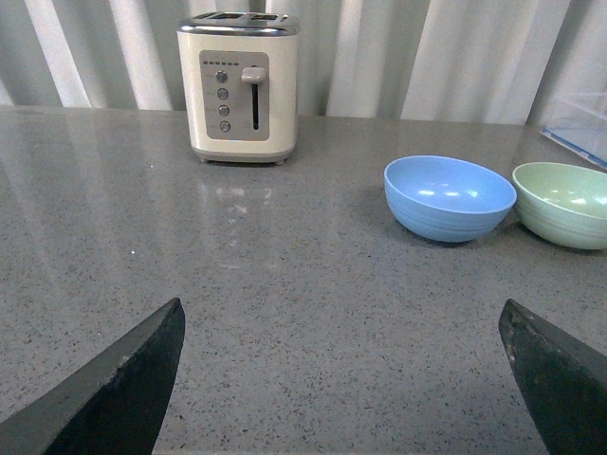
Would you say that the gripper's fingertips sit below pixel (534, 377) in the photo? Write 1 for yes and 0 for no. 0
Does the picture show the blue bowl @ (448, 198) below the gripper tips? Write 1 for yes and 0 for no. 0
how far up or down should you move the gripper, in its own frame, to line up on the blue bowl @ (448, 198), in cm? 11.7 cm down
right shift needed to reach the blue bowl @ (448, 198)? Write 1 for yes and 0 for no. 1
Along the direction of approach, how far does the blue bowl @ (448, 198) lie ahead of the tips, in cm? 32.7 cm
